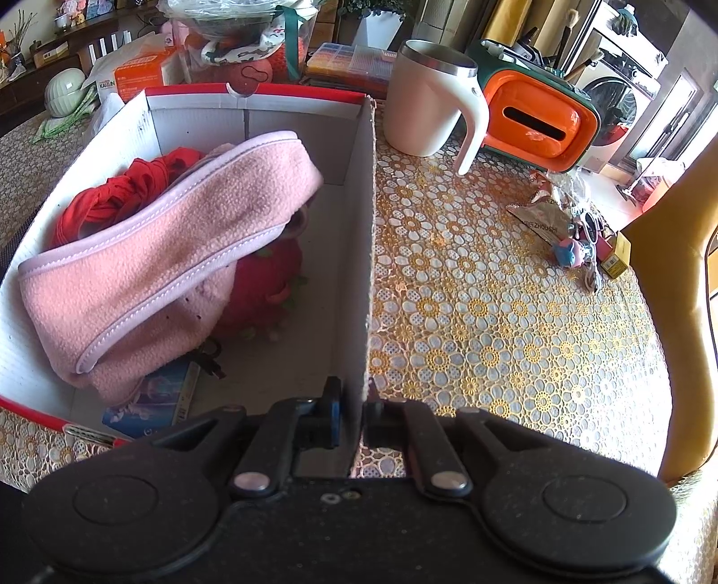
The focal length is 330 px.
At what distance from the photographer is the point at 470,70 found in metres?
0.269

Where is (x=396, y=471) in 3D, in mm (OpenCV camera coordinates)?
(30, 115, 214)

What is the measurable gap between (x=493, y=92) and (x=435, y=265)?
0.242m

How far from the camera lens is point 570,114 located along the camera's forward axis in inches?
12.61

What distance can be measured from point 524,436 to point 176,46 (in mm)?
593

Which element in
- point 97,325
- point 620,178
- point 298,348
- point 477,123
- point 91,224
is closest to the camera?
point 97,325

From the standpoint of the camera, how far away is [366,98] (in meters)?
0.236

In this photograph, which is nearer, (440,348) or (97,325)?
(97,325)

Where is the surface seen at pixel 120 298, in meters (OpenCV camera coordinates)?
(-0.113, -0.004, 0.132)

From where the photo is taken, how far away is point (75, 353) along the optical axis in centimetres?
12.2

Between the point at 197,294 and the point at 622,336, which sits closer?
the point at 197,294

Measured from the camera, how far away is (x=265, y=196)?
16.2 centimetres

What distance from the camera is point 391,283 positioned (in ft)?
0.940

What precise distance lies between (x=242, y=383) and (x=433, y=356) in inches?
5.80

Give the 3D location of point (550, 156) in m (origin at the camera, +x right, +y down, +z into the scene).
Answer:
(0.284, -0.218, 0.390)

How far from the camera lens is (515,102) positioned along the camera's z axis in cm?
32.8

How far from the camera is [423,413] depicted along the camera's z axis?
3.49 inches

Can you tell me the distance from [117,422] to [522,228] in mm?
430

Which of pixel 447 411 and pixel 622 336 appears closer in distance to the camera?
pixel 447 411

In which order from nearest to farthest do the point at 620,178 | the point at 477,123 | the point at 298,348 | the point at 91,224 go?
the point at 91,224 < the point at 298,348 < the point at 477,123 < the point at 620,178

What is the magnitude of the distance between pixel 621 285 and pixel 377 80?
0.450 meters

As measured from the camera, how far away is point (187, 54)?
1.092ft

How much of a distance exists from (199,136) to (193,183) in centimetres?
15.7
